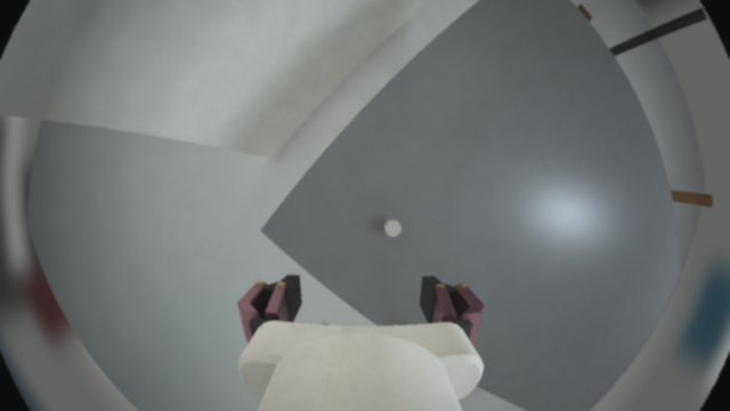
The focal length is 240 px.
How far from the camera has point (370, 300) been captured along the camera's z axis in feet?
1.52

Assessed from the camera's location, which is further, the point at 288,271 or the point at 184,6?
the point at 288,271

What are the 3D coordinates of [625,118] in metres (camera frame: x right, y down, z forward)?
(0.826, -0.276, 0.415)

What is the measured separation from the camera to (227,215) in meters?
1.17

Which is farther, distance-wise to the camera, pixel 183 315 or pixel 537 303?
pixel 183 315

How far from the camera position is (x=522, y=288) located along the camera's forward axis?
465mm

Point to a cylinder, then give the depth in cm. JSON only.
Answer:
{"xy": [392, 227], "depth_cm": 42.7}

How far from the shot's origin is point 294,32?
0.53 meters

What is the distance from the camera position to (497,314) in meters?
0.47

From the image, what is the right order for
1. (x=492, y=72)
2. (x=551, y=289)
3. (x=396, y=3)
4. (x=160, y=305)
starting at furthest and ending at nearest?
(x=160, y=305) > (x=396, y=3) > (x=551, y=289) > (x=492, y=72)

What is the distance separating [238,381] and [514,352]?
1.81 metres

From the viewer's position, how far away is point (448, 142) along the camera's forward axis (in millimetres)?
432

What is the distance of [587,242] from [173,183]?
1.89 meters

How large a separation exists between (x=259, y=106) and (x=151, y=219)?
124.3 cm

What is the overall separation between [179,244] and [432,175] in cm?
150.3

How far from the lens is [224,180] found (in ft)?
3.77

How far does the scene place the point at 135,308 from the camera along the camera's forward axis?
1.25 metres

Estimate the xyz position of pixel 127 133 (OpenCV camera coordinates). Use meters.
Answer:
(-1.718, -0.523, 1.107)
